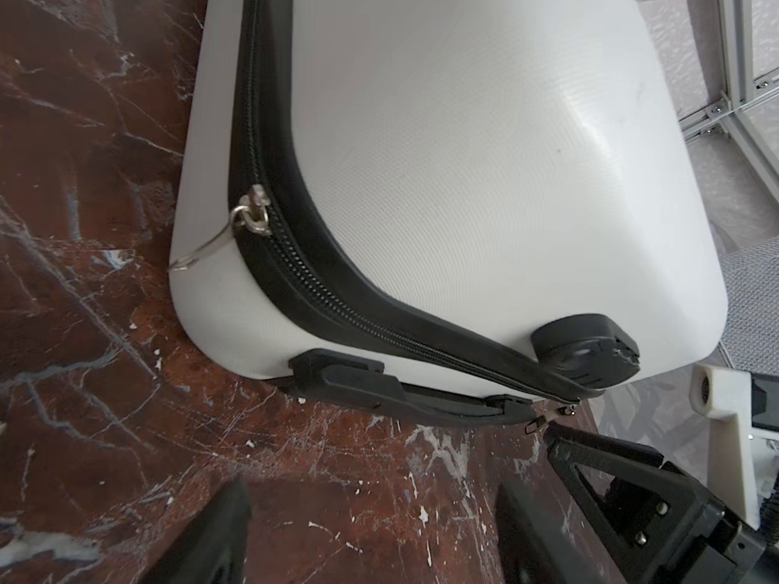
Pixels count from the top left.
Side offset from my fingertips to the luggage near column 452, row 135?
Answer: Right 24 mm.
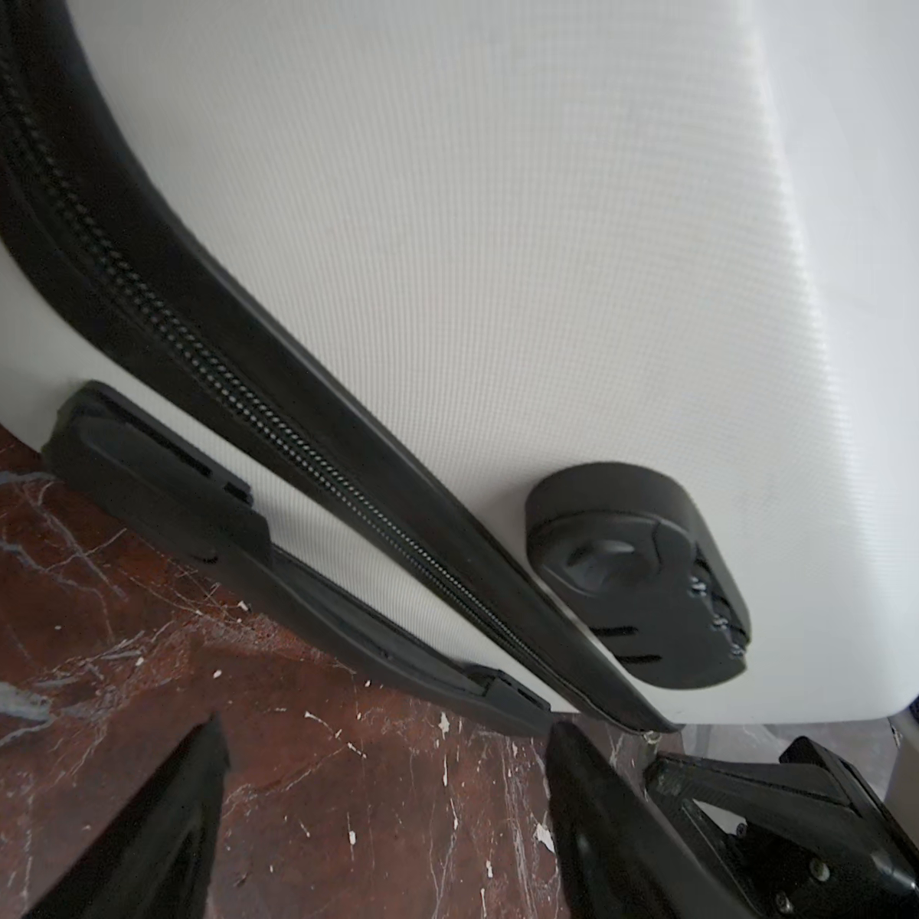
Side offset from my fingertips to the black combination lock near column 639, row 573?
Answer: Right 47 mm.
